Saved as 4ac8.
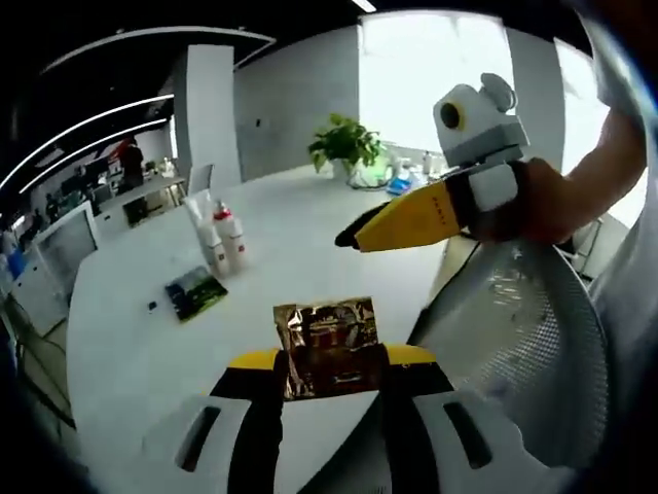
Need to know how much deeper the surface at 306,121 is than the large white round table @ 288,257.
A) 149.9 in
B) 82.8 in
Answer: B
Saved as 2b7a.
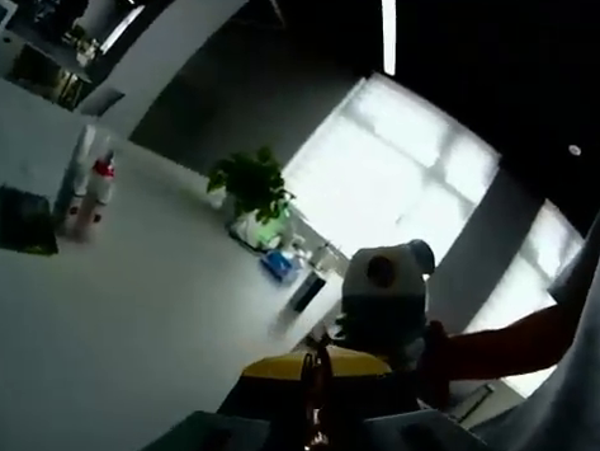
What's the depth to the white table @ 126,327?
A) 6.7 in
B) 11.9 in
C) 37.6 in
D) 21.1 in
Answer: B
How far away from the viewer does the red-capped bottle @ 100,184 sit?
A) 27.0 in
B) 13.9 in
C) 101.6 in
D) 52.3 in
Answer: B
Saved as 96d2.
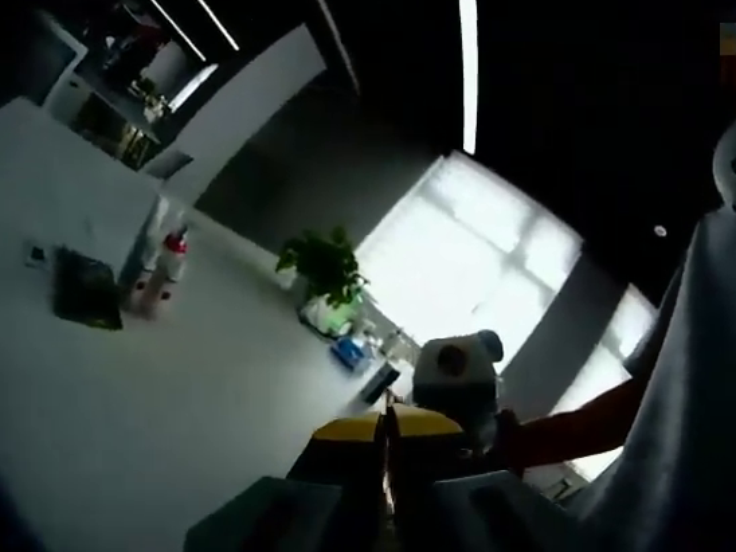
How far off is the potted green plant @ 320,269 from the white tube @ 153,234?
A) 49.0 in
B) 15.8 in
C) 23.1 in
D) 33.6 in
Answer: D
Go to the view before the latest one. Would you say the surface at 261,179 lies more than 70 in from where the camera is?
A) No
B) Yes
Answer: A
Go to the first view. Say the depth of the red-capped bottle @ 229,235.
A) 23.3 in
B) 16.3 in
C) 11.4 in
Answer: B
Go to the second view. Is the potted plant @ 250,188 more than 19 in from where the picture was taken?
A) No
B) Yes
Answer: B
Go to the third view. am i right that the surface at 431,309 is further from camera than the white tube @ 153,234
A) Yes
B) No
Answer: A
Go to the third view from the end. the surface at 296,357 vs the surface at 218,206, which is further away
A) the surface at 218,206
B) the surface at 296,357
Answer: A
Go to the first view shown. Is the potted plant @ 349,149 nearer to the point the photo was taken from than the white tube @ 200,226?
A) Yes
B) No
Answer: B
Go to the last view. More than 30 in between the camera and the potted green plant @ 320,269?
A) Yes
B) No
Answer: A
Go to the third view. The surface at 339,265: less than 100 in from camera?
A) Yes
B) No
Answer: A
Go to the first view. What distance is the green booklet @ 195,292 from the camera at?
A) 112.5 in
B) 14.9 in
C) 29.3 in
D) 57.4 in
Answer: B
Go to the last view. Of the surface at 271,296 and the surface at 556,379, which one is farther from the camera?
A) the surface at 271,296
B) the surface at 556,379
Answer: B
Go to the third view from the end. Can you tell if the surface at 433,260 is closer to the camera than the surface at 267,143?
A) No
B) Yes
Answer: B
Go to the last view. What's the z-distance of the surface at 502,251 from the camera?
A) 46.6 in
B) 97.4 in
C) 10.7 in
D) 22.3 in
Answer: B
